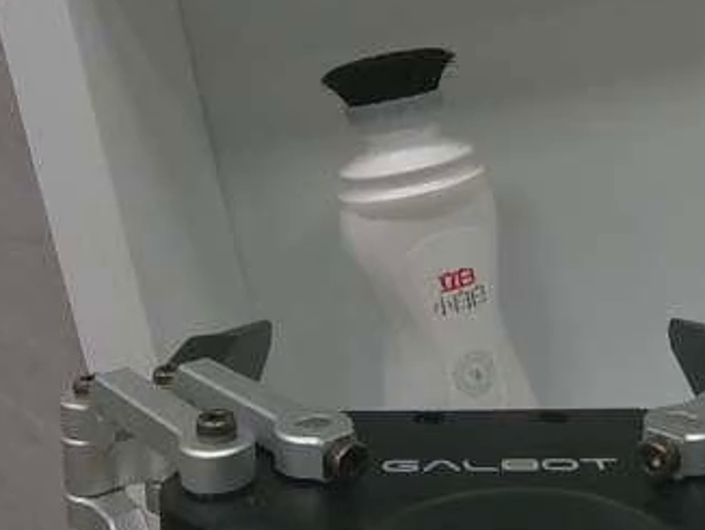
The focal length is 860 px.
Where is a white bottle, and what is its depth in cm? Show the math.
Pixel: (416, 200)
Edge pixels: (348, 252), (497, 222)
Size in the image = √((497 − 348)² + (252 − 222)²) = 152 px
True size ≈ 4.1 cm
Distance = focal length × true size / size in the image = 860 × 4.1 / 152 = 23.2 cm
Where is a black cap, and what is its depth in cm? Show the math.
Pixel: (403, 74)
Edge pixels: (328, 88), (445, 66)
Size in the image = √((445 − 328)² + (88 − 66)²) = 119 px
True size ≈ 3.1 cm
Distance = focal length × true size / size in the image = 860 × 3.1 / 119 = 22.4 cm
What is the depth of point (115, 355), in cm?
19.7
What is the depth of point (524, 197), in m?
0.30
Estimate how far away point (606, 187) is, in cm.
29.7
